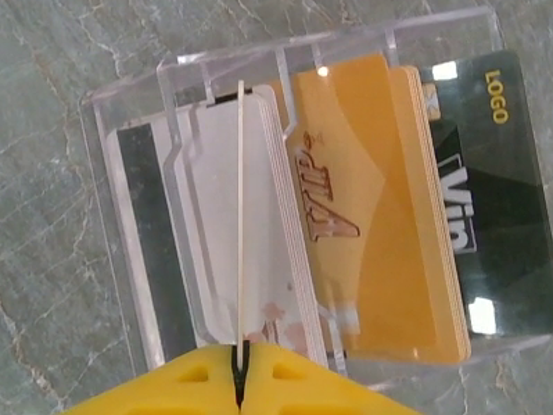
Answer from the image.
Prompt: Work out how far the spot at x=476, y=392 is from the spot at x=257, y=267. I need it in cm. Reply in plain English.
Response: They're about 14.1 centimetres apart.

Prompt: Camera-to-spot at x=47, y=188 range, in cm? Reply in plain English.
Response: 17.2 centimetres, roughly.

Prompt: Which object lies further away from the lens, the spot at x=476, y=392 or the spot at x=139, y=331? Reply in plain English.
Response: The spot at x=476, y=392 is more distant.

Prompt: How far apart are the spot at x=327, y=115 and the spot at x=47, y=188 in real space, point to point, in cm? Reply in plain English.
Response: Around 9.2 centimetres, point to point.

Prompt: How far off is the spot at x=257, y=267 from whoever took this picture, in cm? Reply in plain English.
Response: The depth is 15.8 centimetres.

